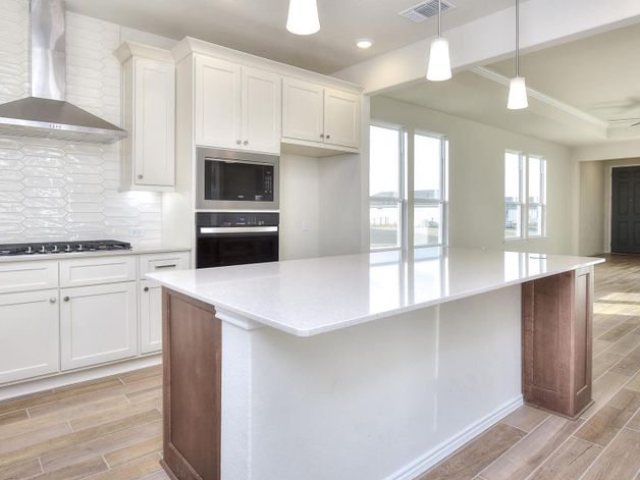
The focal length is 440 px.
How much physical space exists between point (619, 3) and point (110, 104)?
3626 millimetres

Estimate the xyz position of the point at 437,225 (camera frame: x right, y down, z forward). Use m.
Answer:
(1.72, -0.21, 6.39)

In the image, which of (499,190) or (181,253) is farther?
(499,190)

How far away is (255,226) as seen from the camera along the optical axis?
3.62 meters

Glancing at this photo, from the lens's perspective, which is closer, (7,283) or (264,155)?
(7,283)

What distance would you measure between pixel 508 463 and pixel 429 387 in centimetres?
51

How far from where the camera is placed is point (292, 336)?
61.0 inches

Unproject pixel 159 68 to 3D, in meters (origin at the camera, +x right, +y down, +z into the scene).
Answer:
(-1.26, -1.34, 3.37)

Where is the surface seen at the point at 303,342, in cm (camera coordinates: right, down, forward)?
(-6, 36, 157)

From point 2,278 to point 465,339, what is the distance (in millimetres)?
2721

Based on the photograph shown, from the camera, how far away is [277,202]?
12.3 feet

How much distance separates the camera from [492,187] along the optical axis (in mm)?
7259

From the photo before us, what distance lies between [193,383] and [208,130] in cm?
210

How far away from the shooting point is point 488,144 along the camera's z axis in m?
7.19

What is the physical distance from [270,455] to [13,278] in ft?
7.09

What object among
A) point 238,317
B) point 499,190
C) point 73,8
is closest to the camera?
point 238,317

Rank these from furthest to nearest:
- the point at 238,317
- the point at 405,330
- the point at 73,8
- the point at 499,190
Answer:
the point at 499,190 > the point at 73,8 > the point at 405,330 > the point at 238,317

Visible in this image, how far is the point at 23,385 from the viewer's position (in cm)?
281

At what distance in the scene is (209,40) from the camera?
3715mm

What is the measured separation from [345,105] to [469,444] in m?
3.10

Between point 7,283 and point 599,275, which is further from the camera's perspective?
point 599,275

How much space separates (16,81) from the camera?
305cm

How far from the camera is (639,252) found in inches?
421
